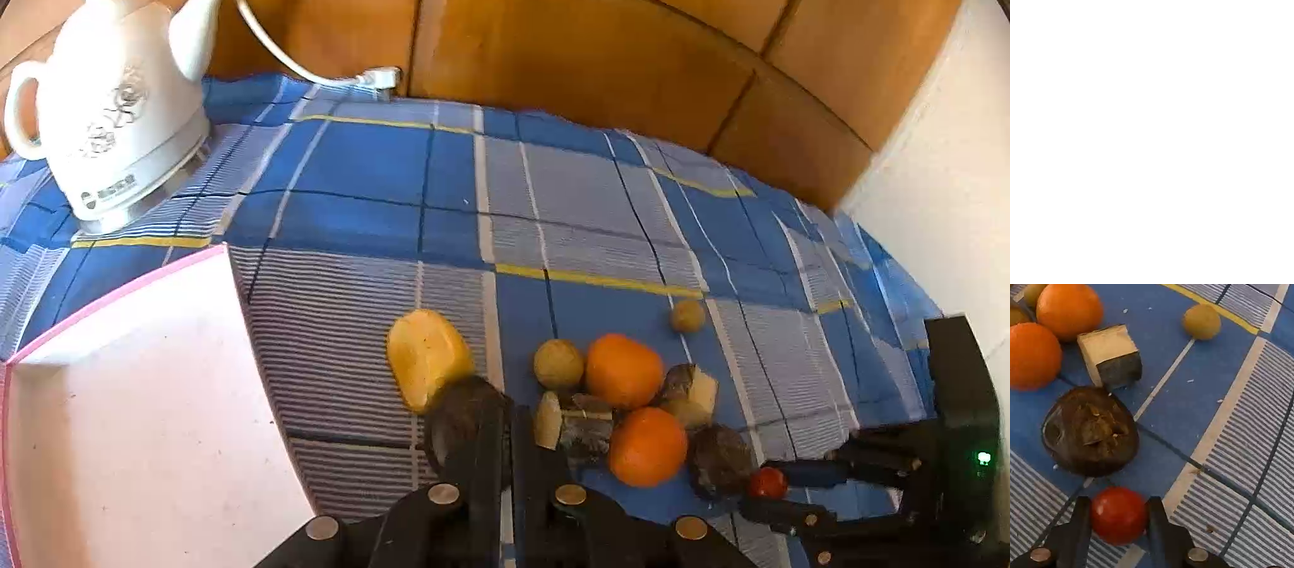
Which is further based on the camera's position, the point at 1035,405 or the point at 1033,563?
the point at 1035,405

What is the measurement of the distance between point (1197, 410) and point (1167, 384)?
2.3cm

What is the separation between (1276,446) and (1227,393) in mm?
43

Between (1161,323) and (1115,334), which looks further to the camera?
(1161,323)

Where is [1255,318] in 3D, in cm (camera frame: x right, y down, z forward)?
(8.1, -8.0, 17.8)

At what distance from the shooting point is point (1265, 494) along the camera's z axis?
134mm

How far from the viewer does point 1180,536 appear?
0.301 ft

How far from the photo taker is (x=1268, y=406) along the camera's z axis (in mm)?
153

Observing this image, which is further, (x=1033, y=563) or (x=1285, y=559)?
(x=1285, y=559)

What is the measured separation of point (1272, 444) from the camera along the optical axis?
14.5cm

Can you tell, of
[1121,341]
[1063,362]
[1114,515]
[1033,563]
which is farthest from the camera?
[1063,362]

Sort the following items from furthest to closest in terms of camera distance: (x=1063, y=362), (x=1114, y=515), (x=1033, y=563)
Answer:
(x=1063, y=362)
(x=1114, y=515)
(x=1033, y=563)

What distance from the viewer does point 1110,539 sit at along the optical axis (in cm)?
10.7

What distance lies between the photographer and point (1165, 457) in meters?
0.138

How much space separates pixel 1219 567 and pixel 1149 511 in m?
0.042

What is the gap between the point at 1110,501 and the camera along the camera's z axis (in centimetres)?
10.8

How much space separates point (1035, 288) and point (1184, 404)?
4.91 inches

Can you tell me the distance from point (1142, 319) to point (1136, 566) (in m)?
0.151

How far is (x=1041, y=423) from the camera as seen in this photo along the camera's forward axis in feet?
0.451

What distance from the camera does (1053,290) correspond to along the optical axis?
132mm

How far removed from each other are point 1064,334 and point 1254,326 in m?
0.132

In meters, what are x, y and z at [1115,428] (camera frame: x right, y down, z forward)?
(-0.016, 0.001, 0.119)

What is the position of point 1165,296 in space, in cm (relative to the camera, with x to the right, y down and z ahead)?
(1.2, -9.6, 17.9)
